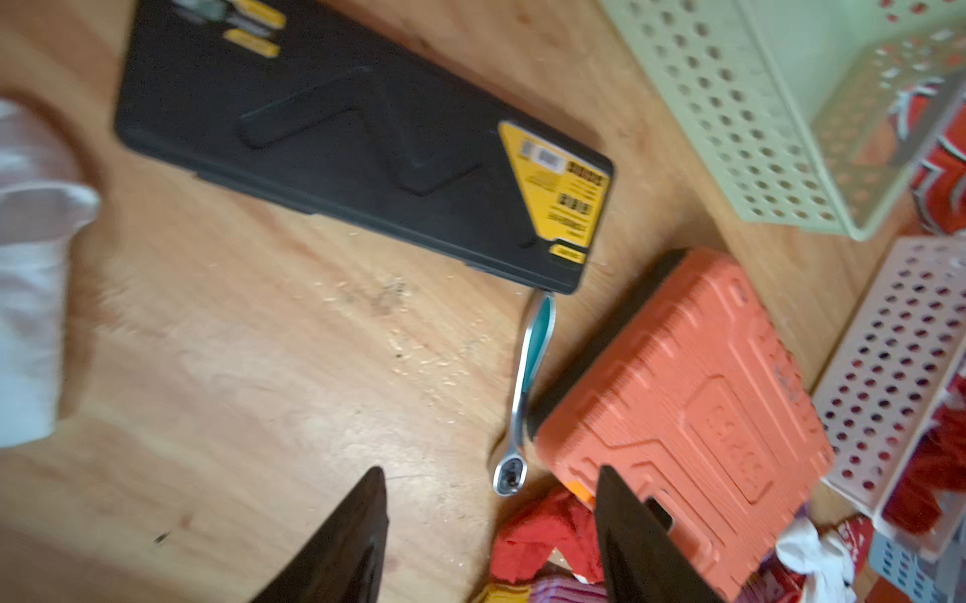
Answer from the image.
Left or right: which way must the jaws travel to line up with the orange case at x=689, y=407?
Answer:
Right!
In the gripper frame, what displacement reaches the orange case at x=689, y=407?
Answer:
Right 142 millimetres, down 89 millimetres and forward 117 millimetres
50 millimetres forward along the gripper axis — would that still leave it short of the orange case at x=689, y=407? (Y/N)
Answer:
Y
